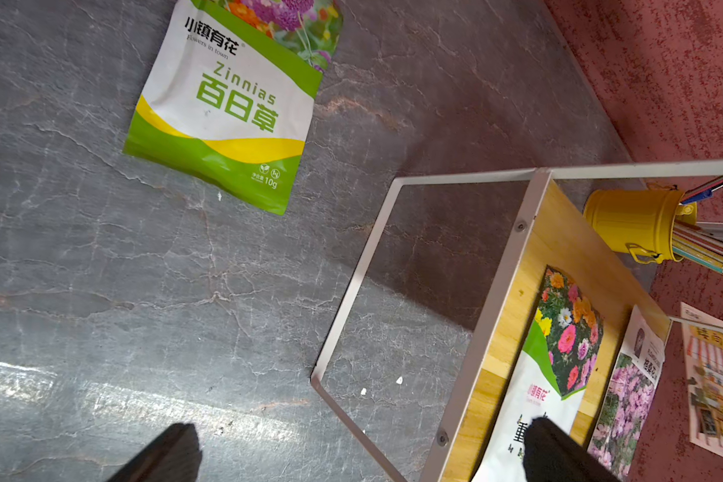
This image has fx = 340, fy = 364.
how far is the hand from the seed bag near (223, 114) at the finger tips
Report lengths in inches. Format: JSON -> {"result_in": 9.2}
